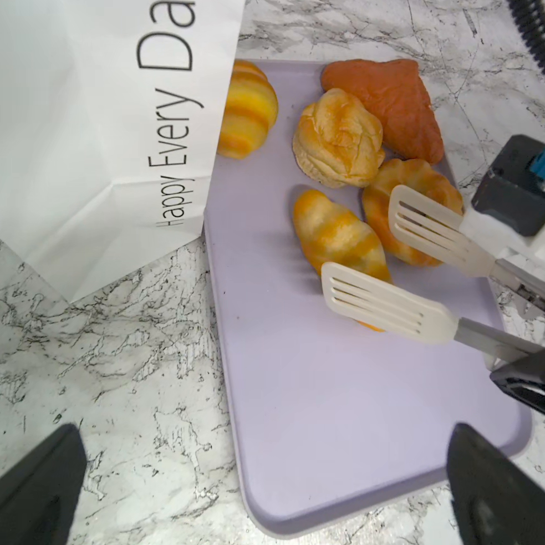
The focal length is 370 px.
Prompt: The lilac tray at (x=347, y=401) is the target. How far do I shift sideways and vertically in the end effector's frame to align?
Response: Right 7.2 cm / down 16.2 cm

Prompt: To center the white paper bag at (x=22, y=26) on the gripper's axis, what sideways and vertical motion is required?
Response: Left 6.1 cm / up 8.9 cm

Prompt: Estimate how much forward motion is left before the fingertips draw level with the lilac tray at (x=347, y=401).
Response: Approx. 15.1 cm

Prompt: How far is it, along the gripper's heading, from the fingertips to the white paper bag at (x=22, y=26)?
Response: Approx. 4.8 cm

